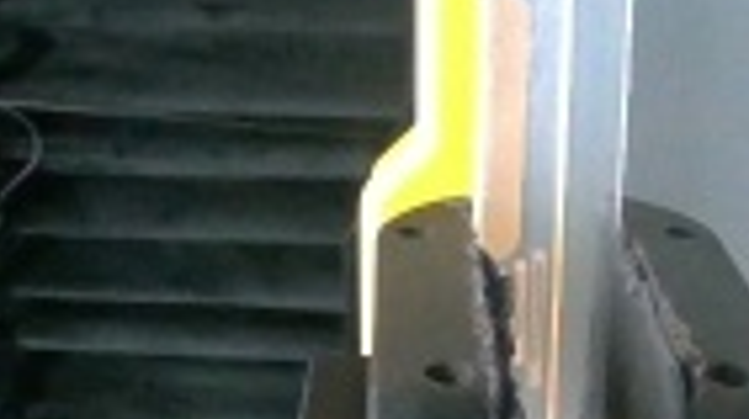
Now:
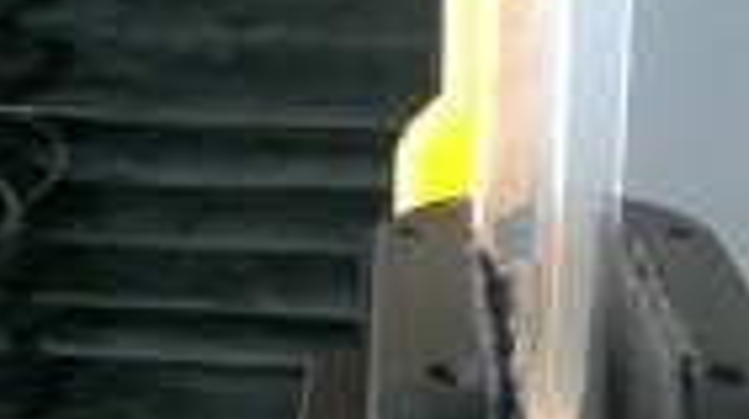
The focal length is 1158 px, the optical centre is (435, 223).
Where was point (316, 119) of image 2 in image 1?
[296, 108]
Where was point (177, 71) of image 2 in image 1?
[154, 60]
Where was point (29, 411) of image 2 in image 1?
[8, 406]
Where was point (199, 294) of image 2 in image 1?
[179, 286]
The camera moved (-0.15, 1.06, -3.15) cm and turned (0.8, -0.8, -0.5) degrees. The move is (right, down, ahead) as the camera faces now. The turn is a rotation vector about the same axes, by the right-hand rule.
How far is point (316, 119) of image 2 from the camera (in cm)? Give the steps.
Match in image 1: (296, 108)
Lens distortion: small
Without the rotation = (296, 108) rotated by (-0.8, 0.8, 0.5) degrees = (313, 123)
Parallax in y = 123 - 119 = 4 px, too small to triangulate
Depth by eye ~ 204.6 cm
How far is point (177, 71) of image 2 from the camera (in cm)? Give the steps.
Match in image 1: (154, 60)
Lens distortion: small
Without the rotation = (154, 60) rotated by (-0.8, 0.8, 0.5) degrees = (173, 75)
Parallax in x = 173 - 177 = -4 px, too small to triangulate
Depth by eye ~ 205.4 cm
